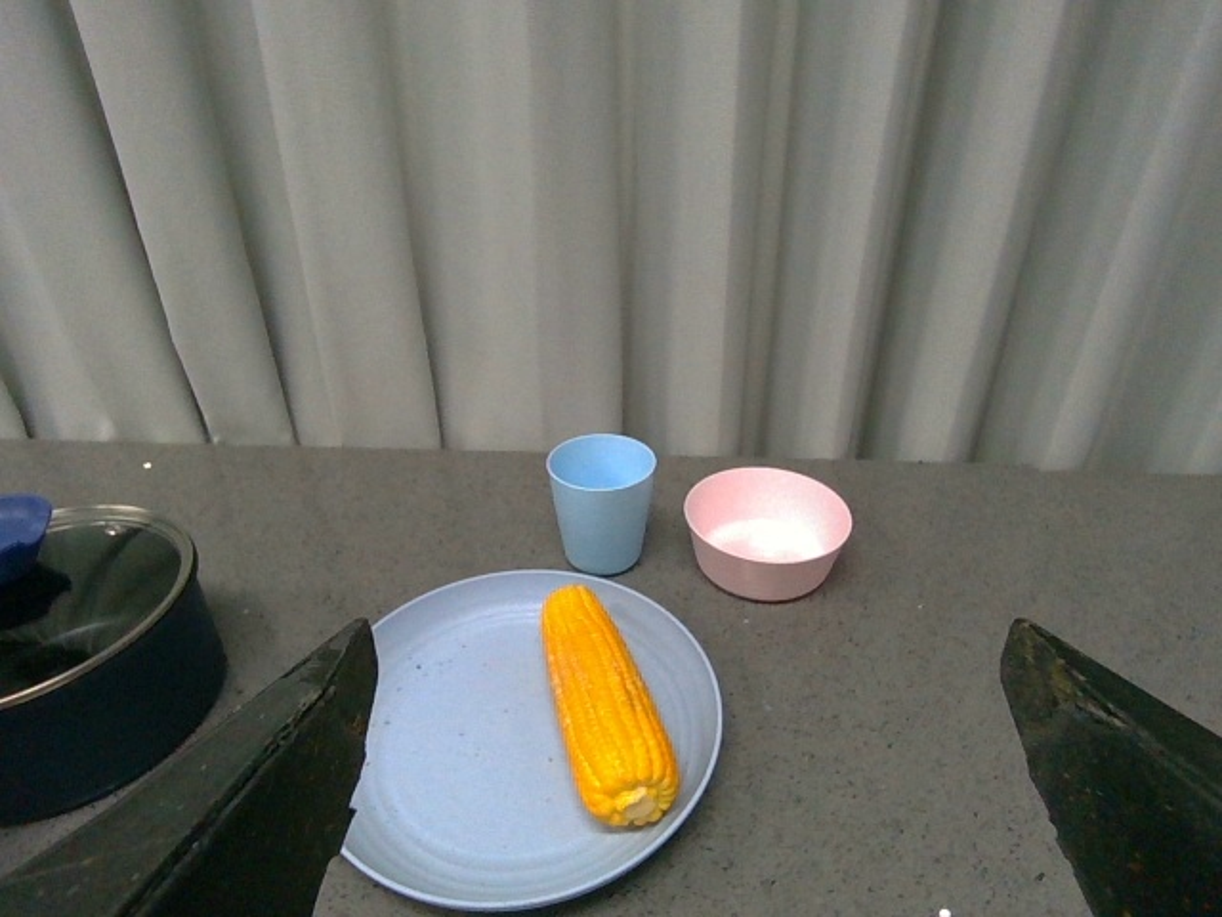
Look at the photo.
width across the corn = 51 mm
the corn depth (from camera) = 391 mm
